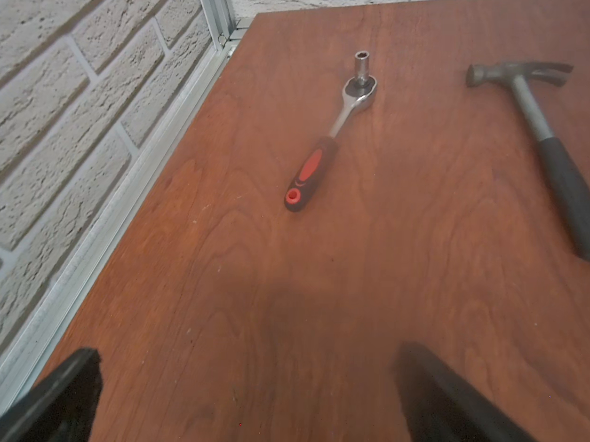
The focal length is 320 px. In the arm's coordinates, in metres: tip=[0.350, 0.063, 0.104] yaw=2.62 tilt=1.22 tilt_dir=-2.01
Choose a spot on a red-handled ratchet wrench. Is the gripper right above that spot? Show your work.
Red-handled ratchet wrench: at (331, 135)
Going straight down, the gripper lands at: (293, 410)
Error right in the image: about 0.051 m
Error up in the image: about 0.177 m
Image right, in the arm's axes = (cos(yaw), sin(yaw)) = (cos(2.62), sin(2.62)) = (-0.867, 0.498)
Image up, in the arm's axes = (-sin(yaw), cos(yaw)) = (-0.498, -0.867)
Move = error right * image right + error up * image up = 0.051 * (-0.867, 0.498) + 0.177 * (-0.498, -0.867) = (-0.132, -0.128) m
Goal = tip + move = (0.350, 0.063) + (-0.132, -0.128) = (0.218, -0.065) m
Length of the move = sqrt((-0.132)^2 + (-0.128)^2) = 0.184 m
Lined up (within 0.02 m)? 0.184 >= 0.02, so no
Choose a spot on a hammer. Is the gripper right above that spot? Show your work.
Hammer: at (549, 159)
Going straight down, the gripper lands at: (293, 410)
Error right in the image: about 0.182 m
Error up in the image: about 0.119 m
Image right, in the arm's axes = (cos(yaw), sin(yaw)) = (cos(2.62), sin(2.62)) = (-0.867, 0.498)
Image up, in the arm's axes = (-sin(yaw), cos(yaw)) = (-0.498, -0.867)
Move = error right * image right + error up * image up = 0.182 * (-0.867, 0.498) + 0.119 * (-0.498, -0.867) = (-0.217, -0.013) m
Goal = tip + move = (0.350, 0.063) + (-0.217, -0.013) = (0.133, 0.050) m
Length of the move = sqrt((-0.217)^2 + (-0.013)^2) = 0.217 m
Lined up (within 0.02 m)? 0.217 >= 0.02, so no
